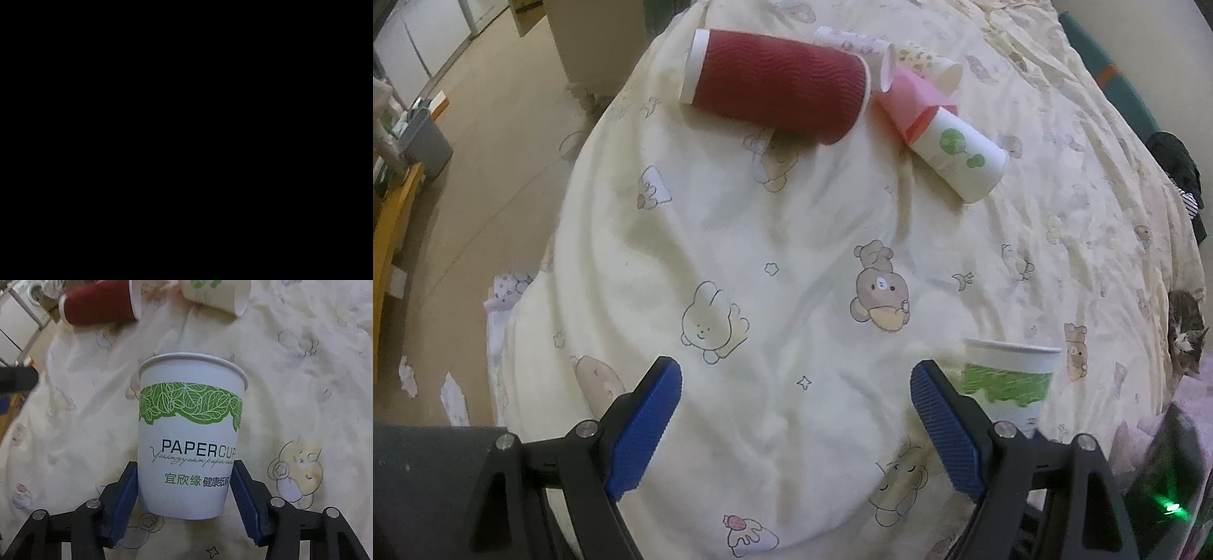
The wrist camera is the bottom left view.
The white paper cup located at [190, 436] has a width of 5.4 centimetres.
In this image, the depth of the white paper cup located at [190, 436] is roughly 9.2 centimetres.
